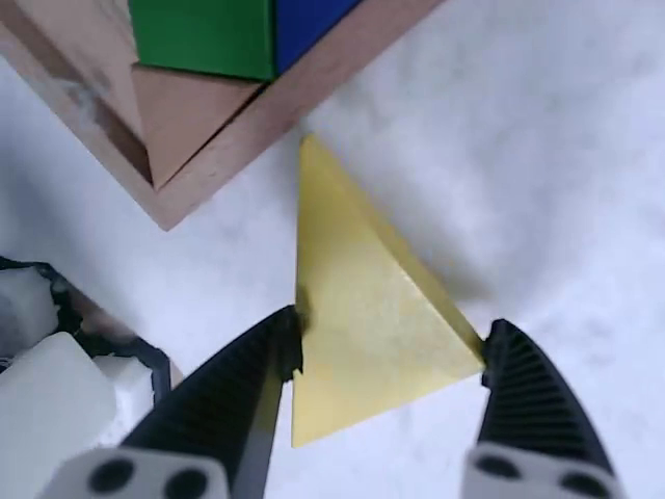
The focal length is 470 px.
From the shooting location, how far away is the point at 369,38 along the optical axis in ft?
0.30

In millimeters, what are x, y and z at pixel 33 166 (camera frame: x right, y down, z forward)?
(-105, -28, 159)

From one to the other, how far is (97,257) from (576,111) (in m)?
0.16

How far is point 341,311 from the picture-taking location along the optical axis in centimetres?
12.0

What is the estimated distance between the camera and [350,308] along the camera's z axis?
11.9 cm

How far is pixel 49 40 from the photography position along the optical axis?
4.91 inches

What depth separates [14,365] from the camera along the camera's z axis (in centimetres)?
15.2

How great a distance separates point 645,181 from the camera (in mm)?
98

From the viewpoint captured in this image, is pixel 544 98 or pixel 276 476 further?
pixel 276 476

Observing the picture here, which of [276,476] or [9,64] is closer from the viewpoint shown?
[9,64]

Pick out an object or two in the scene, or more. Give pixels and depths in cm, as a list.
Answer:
- tray (333, 74): 9.9 cm

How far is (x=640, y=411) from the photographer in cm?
13.2

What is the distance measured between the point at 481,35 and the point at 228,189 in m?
0.08

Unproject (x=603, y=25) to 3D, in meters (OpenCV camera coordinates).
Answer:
(0.047, -0.041, 0.086)

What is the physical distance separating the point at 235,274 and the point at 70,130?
63 millimetres

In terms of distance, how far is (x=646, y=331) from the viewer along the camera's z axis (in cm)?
11.8

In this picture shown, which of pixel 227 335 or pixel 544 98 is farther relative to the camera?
pixel 227 335

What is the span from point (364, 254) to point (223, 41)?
0.184 feet
